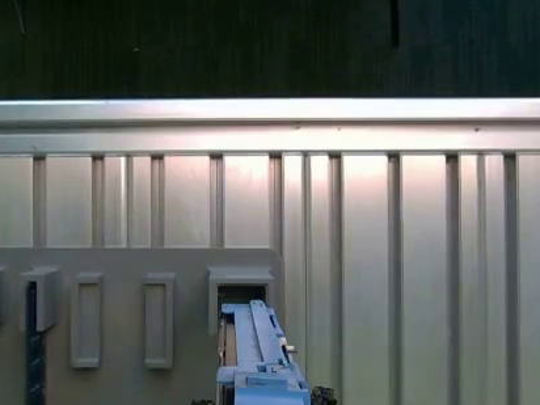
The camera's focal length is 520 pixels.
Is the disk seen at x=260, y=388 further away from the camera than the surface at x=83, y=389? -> Nope.
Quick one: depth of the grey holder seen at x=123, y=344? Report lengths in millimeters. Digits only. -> 327
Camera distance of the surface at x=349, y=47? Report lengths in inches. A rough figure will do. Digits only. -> 47
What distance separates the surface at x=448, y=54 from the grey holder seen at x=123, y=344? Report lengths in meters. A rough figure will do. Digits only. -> 1.10
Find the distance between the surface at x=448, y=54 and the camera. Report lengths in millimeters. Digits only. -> 1205
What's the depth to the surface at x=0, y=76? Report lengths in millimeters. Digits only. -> 1127
